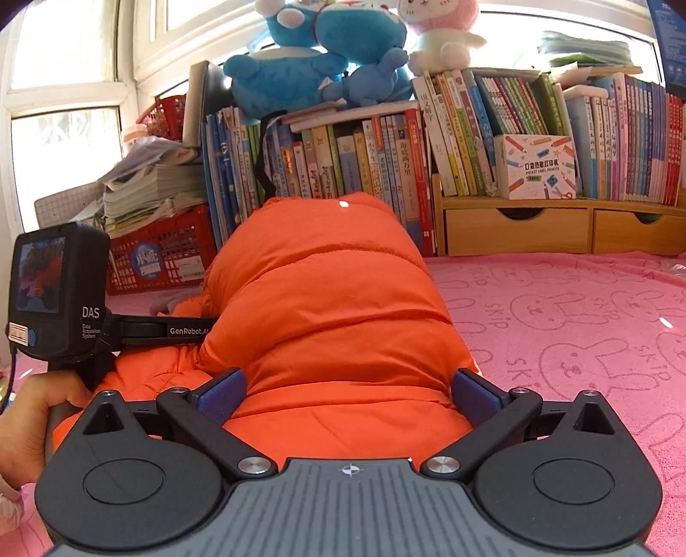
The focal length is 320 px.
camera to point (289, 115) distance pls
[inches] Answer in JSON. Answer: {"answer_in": 17.2}
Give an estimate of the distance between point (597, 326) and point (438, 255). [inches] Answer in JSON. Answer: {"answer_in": 10.5}
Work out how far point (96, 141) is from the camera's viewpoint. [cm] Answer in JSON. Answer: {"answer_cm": 58.2}
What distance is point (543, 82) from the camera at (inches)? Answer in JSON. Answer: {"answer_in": 14.8}
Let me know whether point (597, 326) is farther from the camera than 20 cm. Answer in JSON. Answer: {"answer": true}
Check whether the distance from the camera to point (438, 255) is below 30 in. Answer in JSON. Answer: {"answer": true}
